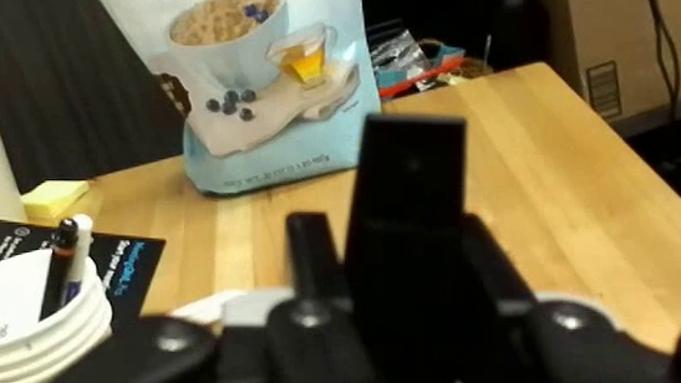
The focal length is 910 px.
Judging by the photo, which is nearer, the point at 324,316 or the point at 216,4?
the point at 324,316

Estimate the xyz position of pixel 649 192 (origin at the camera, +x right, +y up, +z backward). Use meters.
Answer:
(0.187, 0.000, -0.591)

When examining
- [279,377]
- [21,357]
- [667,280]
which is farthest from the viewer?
[667,280]

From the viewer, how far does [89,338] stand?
40.5 centimetres

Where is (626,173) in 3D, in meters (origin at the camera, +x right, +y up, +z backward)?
(0.181, 0.012, -0.614)

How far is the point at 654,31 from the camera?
1.30 m

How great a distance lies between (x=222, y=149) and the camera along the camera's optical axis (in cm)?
71.0

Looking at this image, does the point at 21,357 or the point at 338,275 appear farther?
the point at 21,357

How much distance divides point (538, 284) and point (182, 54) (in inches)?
12.08

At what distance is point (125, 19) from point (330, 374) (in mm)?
589

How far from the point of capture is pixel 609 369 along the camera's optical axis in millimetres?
117

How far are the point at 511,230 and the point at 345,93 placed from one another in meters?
0.19

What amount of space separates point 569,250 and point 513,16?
820 millimetres

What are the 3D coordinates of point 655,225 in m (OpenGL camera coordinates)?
(0.180, -0.019, -0.557)

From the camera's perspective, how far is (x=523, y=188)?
24.71 inches

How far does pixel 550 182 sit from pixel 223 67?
0.805ft

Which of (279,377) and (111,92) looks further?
(111,92)

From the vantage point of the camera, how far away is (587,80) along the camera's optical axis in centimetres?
130.5

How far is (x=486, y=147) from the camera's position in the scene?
2.289 ft

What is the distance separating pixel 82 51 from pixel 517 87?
53.3 centimetres

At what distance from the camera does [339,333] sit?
12.4 centimetres

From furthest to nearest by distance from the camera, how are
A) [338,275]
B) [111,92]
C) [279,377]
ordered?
[111,92]
[338,275]
[279,377]

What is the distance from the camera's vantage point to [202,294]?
0.61 meters
